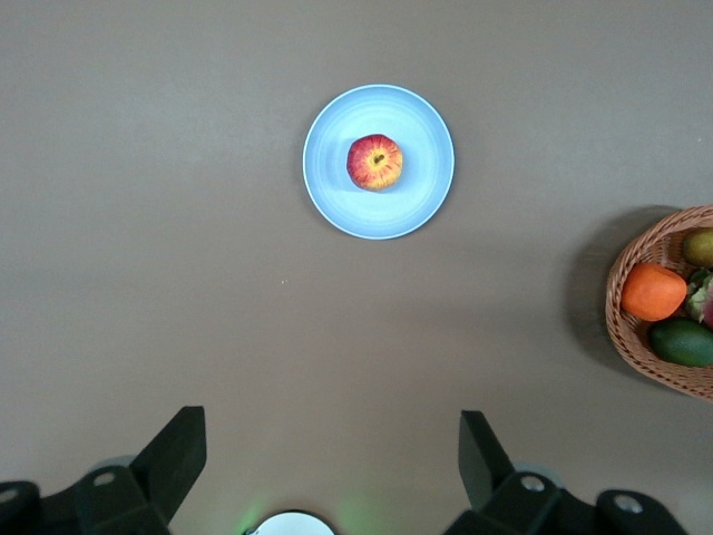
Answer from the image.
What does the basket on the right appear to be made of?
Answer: Woven wicker
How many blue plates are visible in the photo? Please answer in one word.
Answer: One
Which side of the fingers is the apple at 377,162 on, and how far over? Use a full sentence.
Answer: For the fingers to line up with the apple at 377,162, the hand should shift 31 mm to the right.
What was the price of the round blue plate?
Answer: The price of the plate cannot be determined from the photo.
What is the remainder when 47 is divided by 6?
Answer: The remainder is 5.
